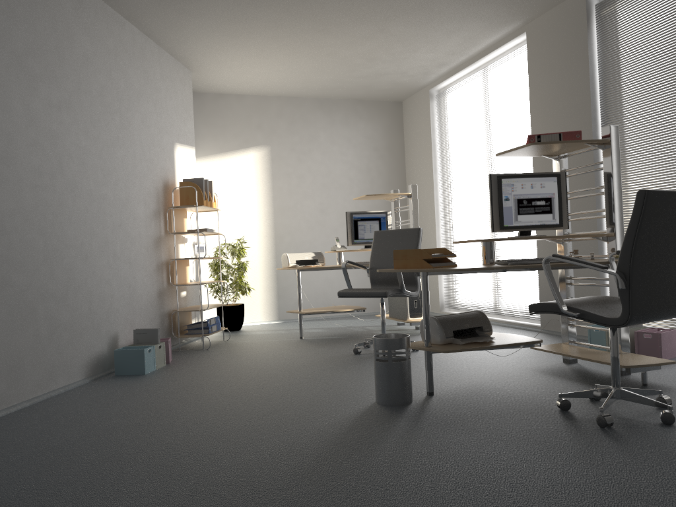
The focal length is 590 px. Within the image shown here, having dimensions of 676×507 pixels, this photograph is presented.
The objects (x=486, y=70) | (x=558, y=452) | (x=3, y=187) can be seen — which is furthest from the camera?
(x=486, y=70)

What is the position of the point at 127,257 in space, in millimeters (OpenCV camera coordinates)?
(-1782, 36, 4963)

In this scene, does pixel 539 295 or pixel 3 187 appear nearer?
pixel 3 187

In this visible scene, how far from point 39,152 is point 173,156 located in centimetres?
218

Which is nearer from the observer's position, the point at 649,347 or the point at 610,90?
the point at 649,347

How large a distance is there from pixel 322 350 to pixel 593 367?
2.23 metres

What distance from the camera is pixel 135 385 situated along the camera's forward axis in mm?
4068

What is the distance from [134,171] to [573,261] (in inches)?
152

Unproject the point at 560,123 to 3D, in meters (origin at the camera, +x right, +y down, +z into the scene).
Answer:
(2.02, -1.18, 5.30)

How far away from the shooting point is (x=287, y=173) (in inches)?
306

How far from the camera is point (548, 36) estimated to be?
212 inches

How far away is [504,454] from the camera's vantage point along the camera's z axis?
2347mm

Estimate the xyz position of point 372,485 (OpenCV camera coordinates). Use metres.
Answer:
(0.12, 0.83, 2.10)

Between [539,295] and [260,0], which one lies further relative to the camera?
[539,295]

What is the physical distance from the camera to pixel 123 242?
193 inches

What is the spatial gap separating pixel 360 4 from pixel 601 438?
401cm

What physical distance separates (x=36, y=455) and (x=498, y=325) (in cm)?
480

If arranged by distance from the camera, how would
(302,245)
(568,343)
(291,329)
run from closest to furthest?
1. (568,343)
2. (291,329)
3. (302,245)

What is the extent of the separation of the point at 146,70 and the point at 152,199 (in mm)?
1204

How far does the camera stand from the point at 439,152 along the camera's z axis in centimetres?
758

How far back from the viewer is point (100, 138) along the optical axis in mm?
4623

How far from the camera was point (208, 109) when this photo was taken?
7.46m

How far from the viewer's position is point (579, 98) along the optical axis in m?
5.07
